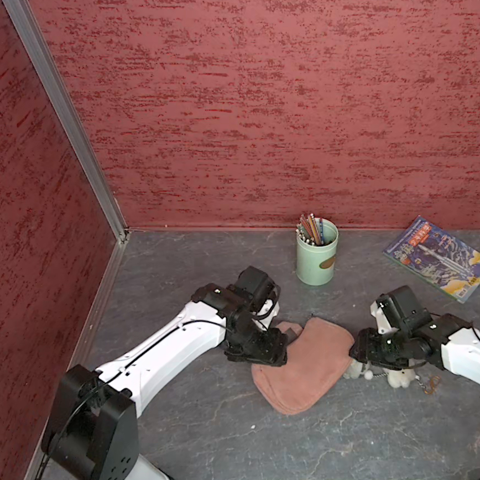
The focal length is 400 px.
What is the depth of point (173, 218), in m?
1.24
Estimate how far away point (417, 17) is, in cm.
80.6
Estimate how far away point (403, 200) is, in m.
1.19
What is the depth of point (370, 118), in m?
0.98
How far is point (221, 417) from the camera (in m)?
0.87
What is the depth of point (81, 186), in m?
1.05
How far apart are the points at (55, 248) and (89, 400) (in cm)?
58.9
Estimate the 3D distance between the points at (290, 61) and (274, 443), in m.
0.82
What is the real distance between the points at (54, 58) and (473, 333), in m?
1.00
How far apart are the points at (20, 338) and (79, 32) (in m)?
0.65
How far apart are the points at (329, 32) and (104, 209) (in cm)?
78.3
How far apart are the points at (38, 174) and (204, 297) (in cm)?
56.2
